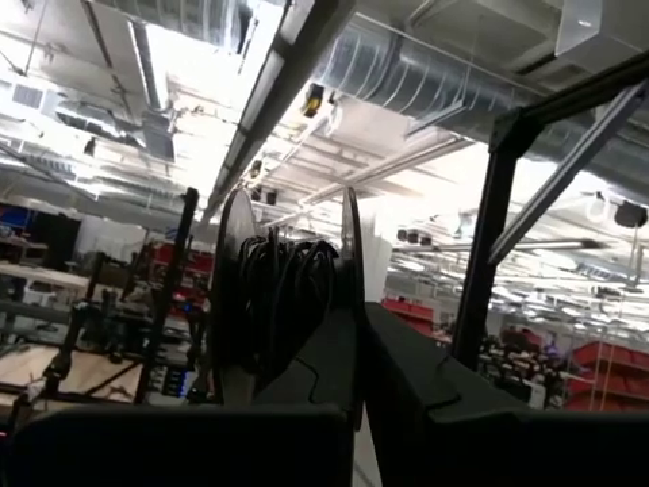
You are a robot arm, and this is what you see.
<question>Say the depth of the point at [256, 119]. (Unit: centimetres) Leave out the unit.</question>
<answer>254.4</answer>
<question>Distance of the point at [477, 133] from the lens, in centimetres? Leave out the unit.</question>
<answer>293.2</answer>
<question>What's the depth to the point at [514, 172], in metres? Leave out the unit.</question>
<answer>0.688</answer>
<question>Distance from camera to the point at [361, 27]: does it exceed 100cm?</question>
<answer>yep</answer>
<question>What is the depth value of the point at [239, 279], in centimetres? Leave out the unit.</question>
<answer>11.5</answer>
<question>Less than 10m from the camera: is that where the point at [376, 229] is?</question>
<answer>yep</answer>
